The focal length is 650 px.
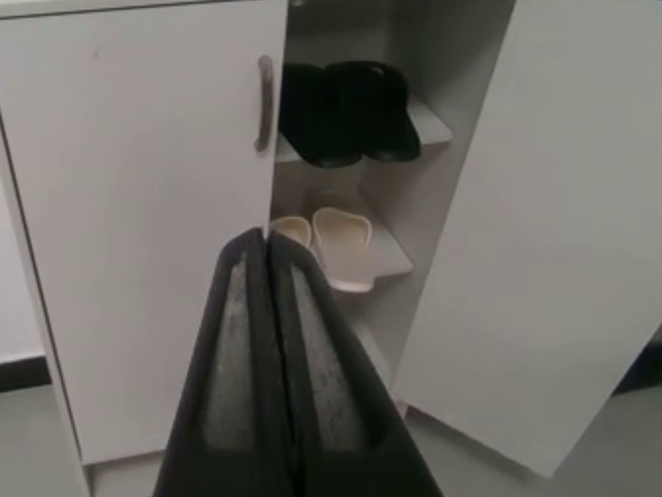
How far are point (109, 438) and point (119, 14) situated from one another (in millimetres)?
492

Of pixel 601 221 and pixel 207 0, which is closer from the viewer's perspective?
pixel 207 0

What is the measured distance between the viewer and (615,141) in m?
0.60

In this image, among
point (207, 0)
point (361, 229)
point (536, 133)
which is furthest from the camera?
point (361, 229)

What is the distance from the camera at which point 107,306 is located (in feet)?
1.91

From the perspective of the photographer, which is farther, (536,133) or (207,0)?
(536,133)

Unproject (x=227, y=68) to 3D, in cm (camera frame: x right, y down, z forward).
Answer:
(-7.7, -13.3, 48.4)

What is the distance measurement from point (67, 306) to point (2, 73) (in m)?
0.23

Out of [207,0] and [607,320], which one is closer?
[207,0]

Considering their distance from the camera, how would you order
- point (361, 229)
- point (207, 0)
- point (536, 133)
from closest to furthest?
point (207, 0) < point (536, 133) < point (361, 229)

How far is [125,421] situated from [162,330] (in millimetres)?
150

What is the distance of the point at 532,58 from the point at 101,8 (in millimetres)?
359

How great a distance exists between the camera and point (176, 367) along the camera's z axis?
2.233 feet

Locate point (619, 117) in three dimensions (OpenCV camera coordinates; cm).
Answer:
(23.2, -10.6, 59.2)

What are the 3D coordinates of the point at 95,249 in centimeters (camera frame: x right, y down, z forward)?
(-20.1, 0.0, 53.6)

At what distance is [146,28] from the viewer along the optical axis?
0.44 metres

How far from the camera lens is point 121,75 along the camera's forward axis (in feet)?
1.48

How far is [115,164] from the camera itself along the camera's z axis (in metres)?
0.49

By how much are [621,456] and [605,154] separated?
63.9 cm

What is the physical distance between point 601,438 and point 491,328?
0.45 metres

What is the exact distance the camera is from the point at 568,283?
2.278 ft

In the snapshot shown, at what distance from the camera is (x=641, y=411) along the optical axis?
3.751 ft

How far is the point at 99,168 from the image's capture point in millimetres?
489
